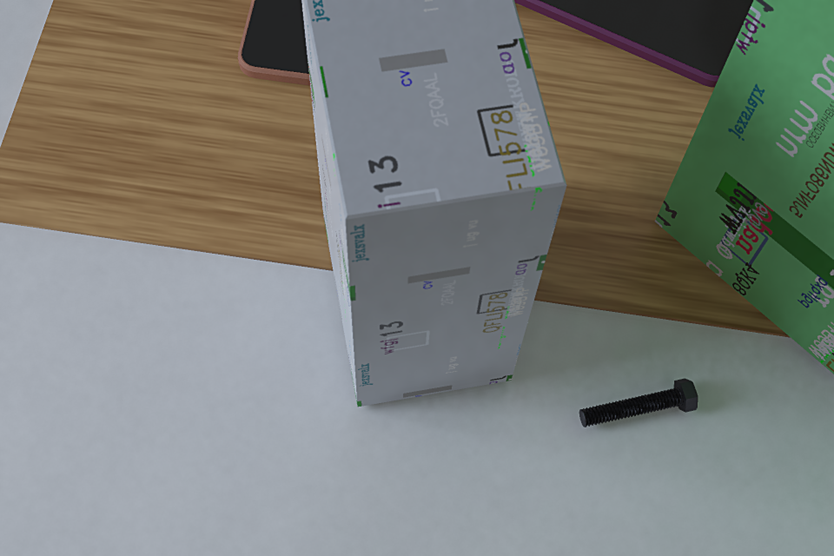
The point at (x=122, y=507) lies at roughly 0.457 m from the camera.
Of the bolt at (x=643, y=404) and the box at (x=431, y=187), the one with the larger depth is the bolt.
The point at (x=453, y=324) has a depth from the camera of 0.413 m.
The estimated depth of the point at (x=682, y=279) from the camera is 0.504 m.
Comparing the point at (x=551, y=532) with the point at (x=638, y=64), the object at greater depth is the point at (x=638, y=64).
